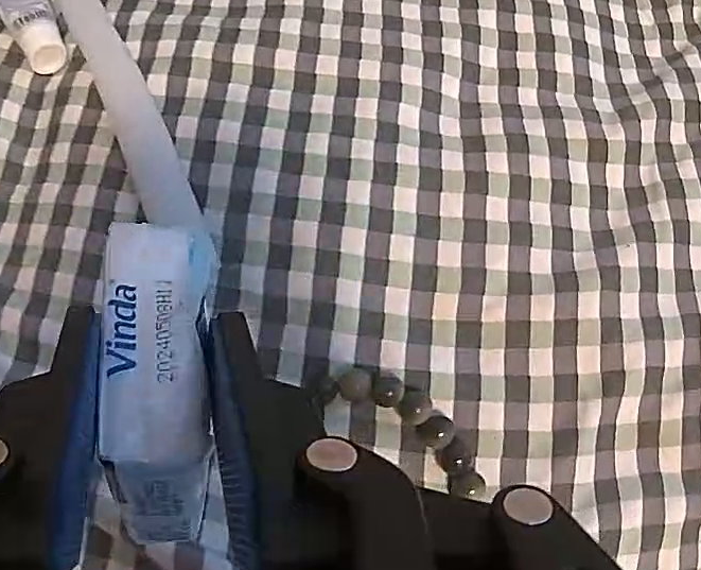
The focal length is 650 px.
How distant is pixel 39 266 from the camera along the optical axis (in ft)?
0.773

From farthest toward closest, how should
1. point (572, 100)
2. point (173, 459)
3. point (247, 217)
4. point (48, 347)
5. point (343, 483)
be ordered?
point (572, 100) → point (247, 217) → point (48, 347) → point (173, 459) → point (343, 483)

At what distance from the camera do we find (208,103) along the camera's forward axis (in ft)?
0.858

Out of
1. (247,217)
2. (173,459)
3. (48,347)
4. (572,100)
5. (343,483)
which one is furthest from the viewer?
(572,100)

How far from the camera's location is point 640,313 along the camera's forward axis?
0.234 m

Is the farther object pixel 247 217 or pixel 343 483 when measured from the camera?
pixel 247 217

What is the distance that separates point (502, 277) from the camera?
0.242m

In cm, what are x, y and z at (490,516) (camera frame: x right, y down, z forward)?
(1.9, 2.9, 7.7)

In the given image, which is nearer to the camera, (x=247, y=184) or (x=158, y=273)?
(x=158, y=273)

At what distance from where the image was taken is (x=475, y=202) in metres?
0.251

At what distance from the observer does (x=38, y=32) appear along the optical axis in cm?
26.2

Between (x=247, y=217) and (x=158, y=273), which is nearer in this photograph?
(x=158, y=273)

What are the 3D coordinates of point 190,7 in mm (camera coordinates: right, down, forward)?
(-73, -132, 285)

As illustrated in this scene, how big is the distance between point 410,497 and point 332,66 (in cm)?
22.8

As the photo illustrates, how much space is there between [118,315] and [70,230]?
155 millimetres

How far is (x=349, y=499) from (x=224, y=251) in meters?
0.179

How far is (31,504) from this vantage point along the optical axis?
6.7 centimetres

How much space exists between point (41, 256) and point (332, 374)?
0.122 meters

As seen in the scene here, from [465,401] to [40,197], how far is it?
0.609 feet

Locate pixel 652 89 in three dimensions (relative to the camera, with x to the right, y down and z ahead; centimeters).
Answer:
(14.5, -7.9, 27.2)

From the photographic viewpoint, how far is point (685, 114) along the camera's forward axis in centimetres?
26.6

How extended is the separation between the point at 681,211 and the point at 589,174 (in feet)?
0.147

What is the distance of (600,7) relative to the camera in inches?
11.46
